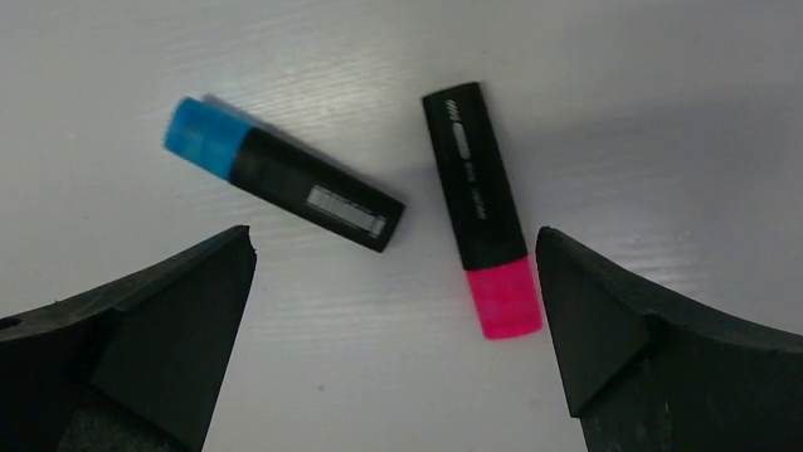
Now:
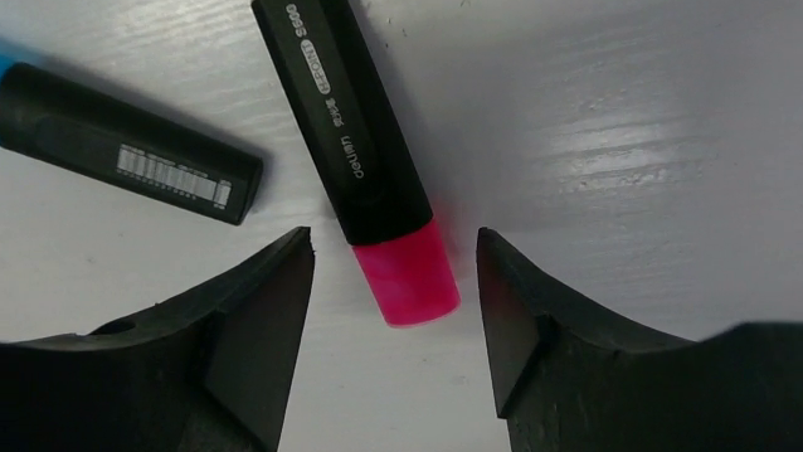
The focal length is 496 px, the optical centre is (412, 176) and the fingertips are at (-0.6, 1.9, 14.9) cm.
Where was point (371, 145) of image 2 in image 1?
[491, 195]
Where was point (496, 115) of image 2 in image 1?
[574, 186]
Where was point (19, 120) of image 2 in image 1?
[250, 165]
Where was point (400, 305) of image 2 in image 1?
[496, 320]
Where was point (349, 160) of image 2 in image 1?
[475, 205]
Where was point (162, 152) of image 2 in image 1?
[341, 193]
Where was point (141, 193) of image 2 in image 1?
[320, 224]
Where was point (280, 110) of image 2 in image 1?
[423, 171]
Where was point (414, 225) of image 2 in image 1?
[513, 257]
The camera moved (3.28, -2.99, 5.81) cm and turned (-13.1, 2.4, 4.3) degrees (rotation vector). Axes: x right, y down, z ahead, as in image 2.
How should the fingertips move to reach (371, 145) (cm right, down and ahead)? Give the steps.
Match in image 1: (491, 195)
Lens distortion: small
With the camera's turn undone = (491, 195) rotated by (13.1, -2.4, -4.3) degrees = (468, 75)
Shift in x = 468 - 371 = 97 px
Pixels from centre = 468 - 412 = 56 px
Depth = (focal length · move right - pixels from centre · move ahead) / shift = (496 · 3.28 - 56 · 5.81) / 97 = (1626.88 - 325.36) / 97 = 1301.52 / 97 = 13.4 cm
Right of the camera = (x - centre x) · depth / focal length = (371 - 412) · 13.4 / 496 = -1.1 cm
Down from the camera = (y - centre y) · depth / focal length = (145 - 176) · 13.4 / 496 = -0.8 cm
Offset = (right, down, depth) - fingertips = (-1.1, -0.8, 13.4) - (-0.6, 1.9, 14.9) = (-0.5, -2.7, -1.5) cm
Between the fingers? no
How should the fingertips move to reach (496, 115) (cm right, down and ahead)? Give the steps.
Match in image 1: (574, 186)
Lens distortion: small
With the camera's turn undone = (574, 186) rotated by (13.1, -2.4, -4.3) degrees = (551, 60)
Shift in x = 551 - 496 = 55 px
Pixels from centre = 551 - 412 = 139 px
Depth = (focal length · move right - pixels from centre · move ahead) / shift = (496 · 3.28 - 139 · 5.81) / 55 = (1626.88 - 807.59) / 55 = 819.29 / 55 = 14.9 cm
Right of the camera = (x - centre x) · depth / focal length = (496 - 412) · 14.9 / 496 = 2.5 cm
Down from the camera = (y - centre y) · depth / focal length = (115 - 176) · 14.9 / 496 = -1.8 cm
Offset = (right, down, depth) - fingertips = (2.5, -1.8, 14.9) - (-0.6, 1.9, 14.9) = (3.1, -3.7, 0.0) cm
Between the fingers? no
